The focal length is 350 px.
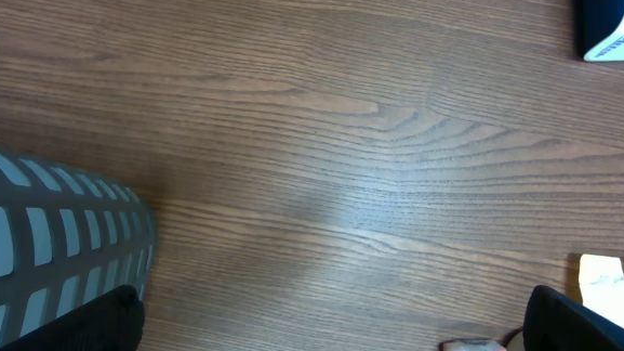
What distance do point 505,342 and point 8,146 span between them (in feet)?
1.669

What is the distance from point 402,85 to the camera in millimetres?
345

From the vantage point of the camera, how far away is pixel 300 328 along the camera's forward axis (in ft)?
1.072

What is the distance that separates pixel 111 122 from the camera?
33.4cm

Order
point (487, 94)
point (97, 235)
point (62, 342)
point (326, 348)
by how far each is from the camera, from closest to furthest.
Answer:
point (62, 342)
point (97, 235)
point (326, 348)
point (487, 94)

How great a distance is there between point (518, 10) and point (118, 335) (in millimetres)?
427

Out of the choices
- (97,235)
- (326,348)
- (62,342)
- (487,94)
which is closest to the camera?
(62,342)

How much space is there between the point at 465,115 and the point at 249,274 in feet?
0.854

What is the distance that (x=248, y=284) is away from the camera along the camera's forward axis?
1.076ft

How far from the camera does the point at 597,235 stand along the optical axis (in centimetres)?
34.2

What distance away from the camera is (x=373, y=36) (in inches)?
13.69

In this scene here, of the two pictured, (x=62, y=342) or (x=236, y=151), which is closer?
(x=62, y=342)

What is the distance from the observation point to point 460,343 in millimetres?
321

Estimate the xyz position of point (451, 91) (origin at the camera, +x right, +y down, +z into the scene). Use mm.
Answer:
(138, -83, 347)

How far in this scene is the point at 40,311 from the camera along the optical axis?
0.491 ft

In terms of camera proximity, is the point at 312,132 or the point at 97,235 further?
the point at 312,132

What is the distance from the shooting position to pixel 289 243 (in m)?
0.332

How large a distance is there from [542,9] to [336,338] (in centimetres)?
38.7

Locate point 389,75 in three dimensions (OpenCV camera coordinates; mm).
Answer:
(76, -98, 346)

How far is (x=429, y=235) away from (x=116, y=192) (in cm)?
27.1

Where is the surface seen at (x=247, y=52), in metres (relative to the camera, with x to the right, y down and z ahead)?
(-0.063, -0.119, 0.342)

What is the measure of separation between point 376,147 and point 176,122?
0.193 meters

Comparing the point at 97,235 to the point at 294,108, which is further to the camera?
the point at 294,108
